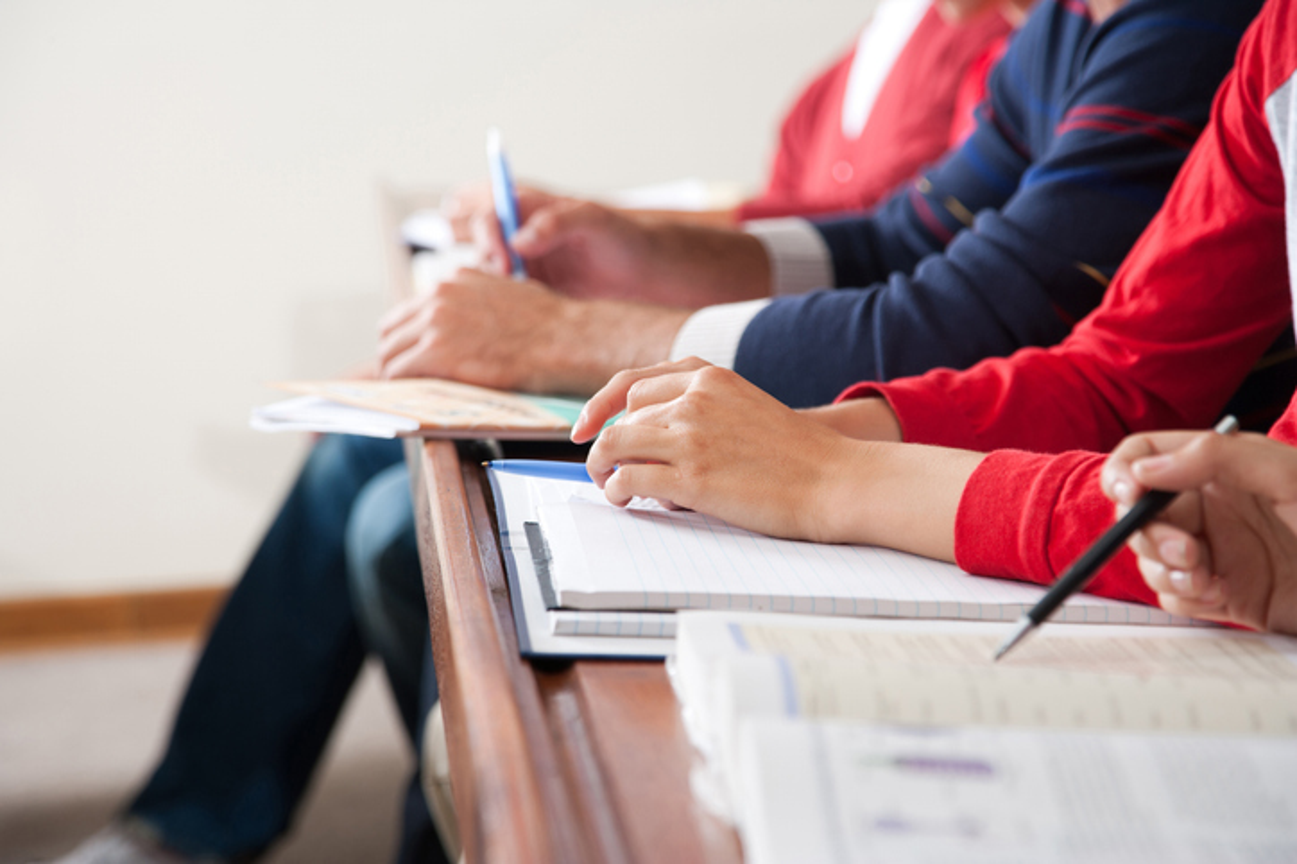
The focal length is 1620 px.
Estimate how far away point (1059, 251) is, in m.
0.950
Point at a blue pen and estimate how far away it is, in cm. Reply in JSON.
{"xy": [504, 199], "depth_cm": 121.0}
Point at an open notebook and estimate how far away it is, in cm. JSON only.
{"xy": [728, 574], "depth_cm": 65.3}
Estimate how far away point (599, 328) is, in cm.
99.1
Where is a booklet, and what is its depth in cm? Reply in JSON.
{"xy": [420, 411], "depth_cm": 84.9}
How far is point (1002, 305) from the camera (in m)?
0.955
